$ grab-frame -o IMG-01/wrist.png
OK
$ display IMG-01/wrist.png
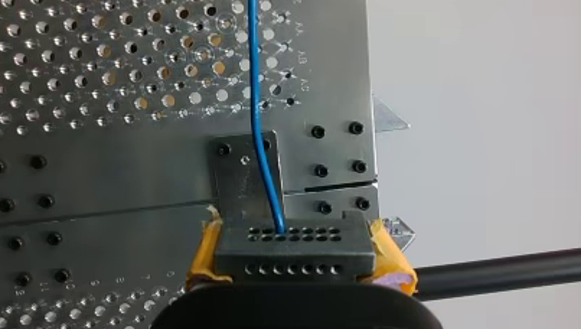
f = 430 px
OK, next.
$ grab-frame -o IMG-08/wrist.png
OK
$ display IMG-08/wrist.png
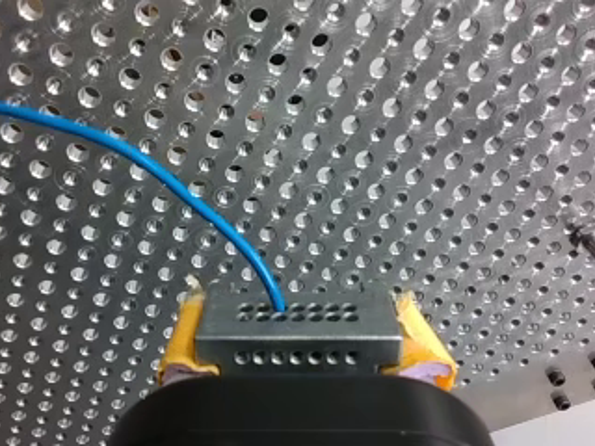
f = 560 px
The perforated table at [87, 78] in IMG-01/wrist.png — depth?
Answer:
12.5 inches
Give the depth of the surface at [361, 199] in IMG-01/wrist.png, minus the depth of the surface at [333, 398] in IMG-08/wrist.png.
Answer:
10.3 inches
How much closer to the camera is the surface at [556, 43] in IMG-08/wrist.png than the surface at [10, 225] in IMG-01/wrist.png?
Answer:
3.2 inches
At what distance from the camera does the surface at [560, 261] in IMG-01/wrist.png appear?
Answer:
15.6 inches
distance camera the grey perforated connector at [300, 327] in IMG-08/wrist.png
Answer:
4.4 inches
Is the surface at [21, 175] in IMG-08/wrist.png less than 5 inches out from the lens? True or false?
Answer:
false
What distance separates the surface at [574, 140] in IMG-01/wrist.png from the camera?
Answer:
14.9 inches
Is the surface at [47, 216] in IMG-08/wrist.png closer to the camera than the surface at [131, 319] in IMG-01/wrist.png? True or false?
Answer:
true
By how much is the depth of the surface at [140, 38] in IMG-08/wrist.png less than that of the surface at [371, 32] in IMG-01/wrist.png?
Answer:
4.5 inches
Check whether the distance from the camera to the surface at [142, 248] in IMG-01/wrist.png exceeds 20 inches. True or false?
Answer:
false
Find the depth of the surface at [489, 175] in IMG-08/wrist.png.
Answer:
11.3 inches
